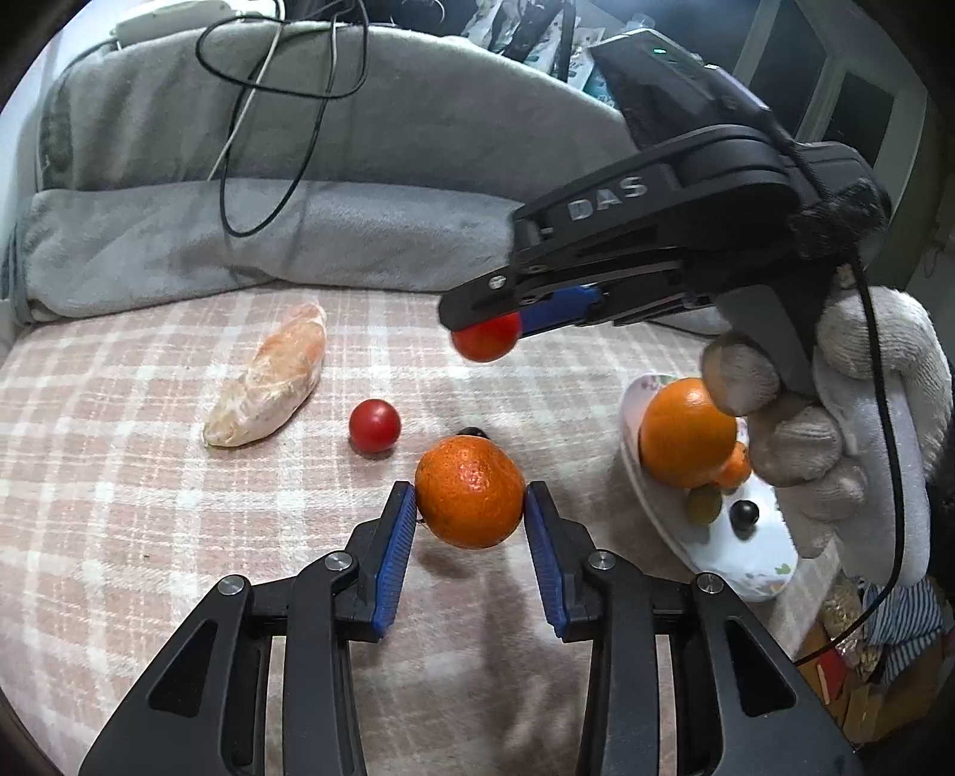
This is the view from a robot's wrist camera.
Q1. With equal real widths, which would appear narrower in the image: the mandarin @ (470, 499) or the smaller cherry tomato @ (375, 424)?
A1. the smaller cherry tomato

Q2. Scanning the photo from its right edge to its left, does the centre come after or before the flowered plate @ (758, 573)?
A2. after

